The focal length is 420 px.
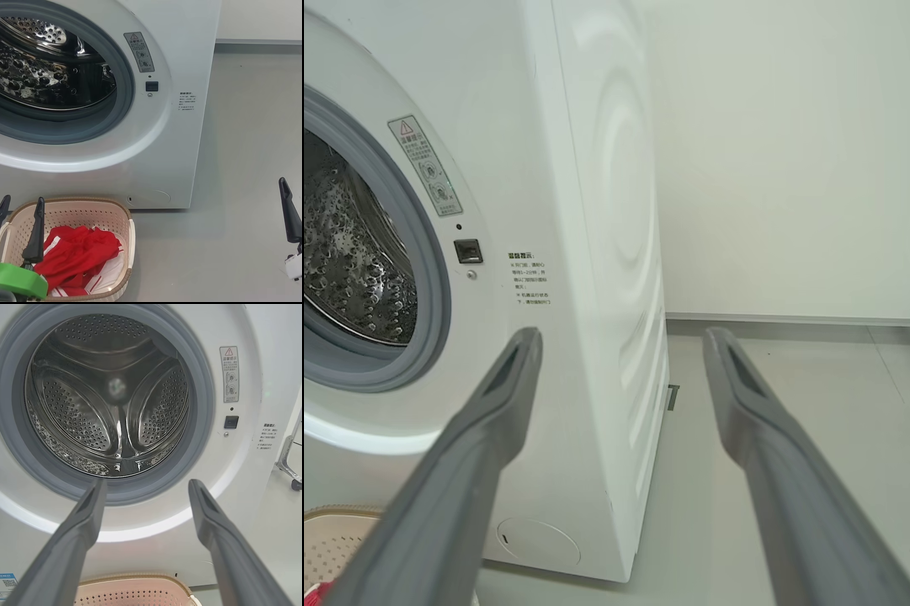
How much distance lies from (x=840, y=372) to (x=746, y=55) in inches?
25.11

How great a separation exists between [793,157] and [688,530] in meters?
0.684

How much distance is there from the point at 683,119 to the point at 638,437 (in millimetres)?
606

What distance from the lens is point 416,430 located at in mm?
459

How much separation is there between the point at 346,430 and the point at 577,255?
0.389 meters

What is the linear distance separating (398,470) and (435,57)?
42.8 centimetres

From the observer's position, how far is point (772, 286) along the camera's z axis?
3.018 feet

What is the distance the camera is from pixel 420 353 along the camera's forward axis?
0.402 m

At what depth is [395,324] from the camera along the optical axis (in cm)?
49.6

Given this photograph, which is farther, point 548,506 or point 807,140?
point 807,140

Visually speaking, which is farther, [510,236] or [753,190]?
[753,190]

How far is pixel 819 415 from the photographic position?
755mm

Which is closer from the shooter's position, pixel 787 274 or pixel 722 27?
pixel 722 27

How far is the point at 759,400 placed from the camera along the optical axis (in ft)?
0.283

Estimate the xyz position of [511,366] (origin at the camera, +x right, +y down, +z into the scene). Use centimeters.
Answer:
(-2.2, 1.4, 9.2)

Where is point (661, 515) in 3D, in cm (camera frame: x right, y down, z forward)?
(7.9, 32.1, 60.2)

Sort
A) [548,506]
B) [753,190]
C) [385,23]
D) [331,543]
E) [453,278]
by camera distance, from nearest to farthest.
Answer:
[385,23] → [453,278] → [548,506] → [331,543] → [753,190]

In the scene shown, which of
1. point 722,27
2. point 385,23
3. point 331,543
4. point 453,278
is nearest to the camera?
point 385,23

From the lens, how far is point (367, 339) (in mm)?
507

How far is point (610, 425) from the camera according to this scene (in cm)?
41.3

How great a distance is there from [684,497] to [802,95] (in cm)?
71.7

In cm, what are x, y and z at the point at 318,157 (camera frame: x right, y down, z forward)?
(-32.5, -16.3, 46.5)

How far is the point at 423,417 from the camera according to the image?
448 millimetres
